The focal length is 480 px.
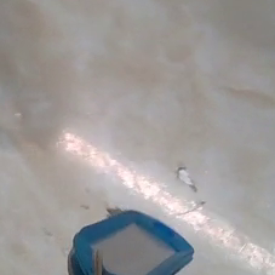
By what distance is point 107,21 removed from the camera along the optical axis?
0.704 feet

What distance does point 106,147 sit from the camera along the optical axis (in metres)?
0.230

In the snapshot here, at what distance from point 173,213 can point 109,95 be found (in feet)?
0.207

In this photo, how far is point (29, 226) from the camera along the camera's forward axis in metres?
0.259

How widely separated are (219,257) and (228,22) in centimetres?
10.5

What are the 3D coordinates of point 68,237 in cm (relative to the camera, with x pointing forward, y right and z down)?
(25.1, -3.7, 5.3)

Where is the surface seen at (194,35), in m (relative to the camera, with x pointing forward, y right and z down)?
(0.203, 0.024, -0.043)

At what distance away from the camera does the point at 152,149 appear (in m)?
0.222

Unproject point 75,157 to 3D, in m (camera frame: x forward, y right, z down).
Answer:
(0.238, -0.031, 0.010)

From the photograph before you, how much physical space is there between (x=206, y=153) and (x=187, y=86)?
0.030 metres

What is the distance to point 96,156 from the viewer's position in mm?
233

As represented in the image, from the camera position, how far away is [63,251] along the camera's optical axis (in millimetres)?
255

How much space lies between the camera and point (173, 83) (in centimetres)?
21.1

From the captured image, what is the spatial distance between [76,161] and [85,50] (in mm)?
56

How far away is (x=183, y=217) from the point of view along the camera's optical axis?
22.4 centimetres

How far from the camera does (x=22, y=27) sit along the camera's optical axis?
0.758ft
